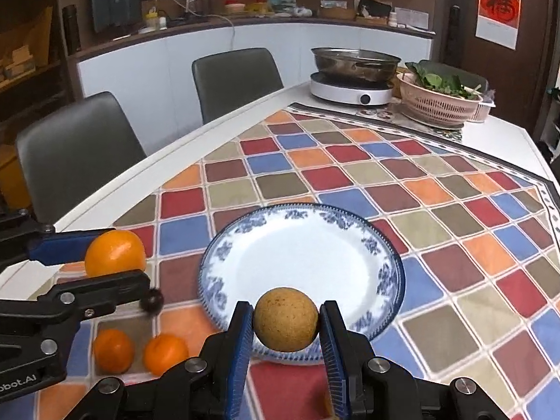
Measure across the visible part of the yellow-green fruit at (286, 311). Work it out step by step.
True span ≈ 2.5 cm
Opposite edges: (281, 351), (290, 288)
Apparent span = √((290 − 281)² + (351 − 288)²) = 64 px
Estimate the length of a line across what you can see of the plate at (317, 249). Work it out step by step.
True span ≈ 22.0 cm
Opposite edges: (200, 262), (404, 275)
Apparent span = √((404 − 200)² + (275 − 262)²) = 204 px
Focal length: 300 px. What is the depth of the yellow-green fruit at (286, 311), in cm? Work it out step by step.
Depth = focal length × true span / apparent span = 300 × 2.5 / 64 = 11.7 cm
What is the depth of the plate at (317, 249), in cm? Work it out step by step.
Depth = focal length × true span / apparent span = 300 × 22.0 / 204 = 32.4 cm
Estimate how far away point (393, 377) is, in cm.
6.9
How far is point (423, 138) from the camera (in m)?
0.612
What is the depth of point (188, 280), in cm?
31.0
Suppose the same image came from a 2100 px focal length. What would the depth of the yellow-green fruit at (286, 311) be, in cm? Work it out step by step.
Depth = focal length × true span / apparent span = 2100 × 2.5 / 64 = 82.0 cm
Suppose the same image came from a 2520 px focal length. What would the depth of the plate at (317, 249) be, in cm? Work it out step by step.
Depth = focal length × true span / apparent span = 2520 × 22.0 / 204 = 271.8 cm
